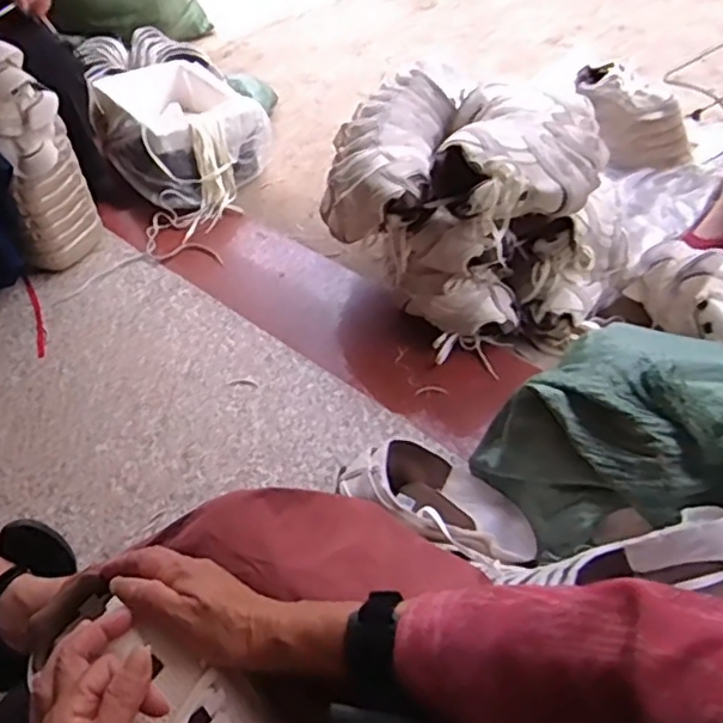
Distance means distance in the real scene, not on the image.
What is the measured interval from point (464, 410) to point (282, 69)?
58.80 inches

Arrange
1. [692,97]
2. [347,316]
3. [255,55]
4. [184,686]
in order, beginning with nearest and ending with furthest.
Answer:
1. [184,686]
2. [347,316]
3. [692,97]
4. [255,55]

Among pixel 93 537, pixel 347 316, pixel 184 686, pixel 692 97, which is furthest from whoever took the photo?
pixel 692 97

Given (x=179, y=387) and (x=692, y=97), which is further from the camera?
(x=692, y=97)

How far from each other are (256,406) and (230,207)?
1.786 feet

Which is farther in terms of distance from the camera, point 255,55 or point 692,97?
point 255,55

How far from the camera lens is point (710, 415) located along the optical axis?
0.776 m

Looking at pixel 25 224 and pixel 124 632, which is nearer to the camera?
pixel 124 632

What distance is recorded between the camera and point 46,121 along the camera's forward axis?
1.177 m

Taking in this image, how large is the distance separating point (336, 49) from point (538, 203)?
4.659ft

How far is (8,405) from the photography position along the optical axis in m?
1.131

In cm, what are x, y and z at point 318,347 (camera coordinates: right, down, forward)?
(-8.3, -2.6, 120.2)

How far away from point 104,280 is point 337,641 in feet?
3.593

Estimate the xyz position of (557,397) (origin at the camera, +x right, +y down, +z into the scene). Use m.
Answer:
(0.218, 0.041, 0.835)

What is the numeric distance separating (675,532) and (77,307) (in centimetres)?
106.1

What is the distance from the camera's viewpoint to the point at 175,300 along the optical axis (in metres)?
1.279

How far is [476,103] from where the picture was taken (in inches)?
44.16

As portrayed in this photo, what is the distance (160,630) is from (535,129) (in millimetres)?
862

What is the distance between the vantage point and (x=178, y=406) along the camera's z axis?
44.38 inches

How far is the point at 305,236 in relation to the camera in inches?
55.57

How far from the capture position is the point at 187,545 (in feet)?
1.727

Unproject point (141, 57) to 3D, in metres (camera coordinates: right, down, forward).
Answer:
(-0.613, -0.836, 1.826)

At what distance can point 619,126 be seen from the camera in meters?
1.619
